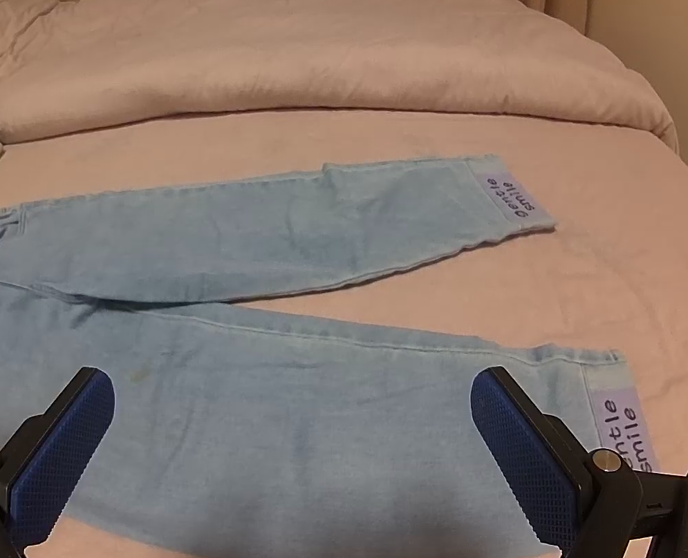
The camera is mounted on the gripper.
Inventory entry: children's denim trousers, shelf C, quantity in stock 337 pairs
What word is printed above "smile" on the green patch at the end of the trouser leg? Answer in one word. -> Purple; the patch isn't green, and the word is "gentle".
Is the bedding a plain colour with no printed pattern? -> Yes, the bedding is plain.
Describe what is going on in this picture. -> A pair of light blue denim trousers is laid out on a bed with pale pink covers, the legs pointing to the right. The two jaws of a gripper reach in from the bottom corners, in front of the nearer leg. Part of the bedding forms a thick fold along the far side.
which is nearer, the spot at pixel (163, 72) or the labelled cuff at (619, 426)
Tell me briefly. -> The labelled cuff at (619, 426) is nearer the lens.
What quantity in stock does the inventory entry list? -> 337 pairs
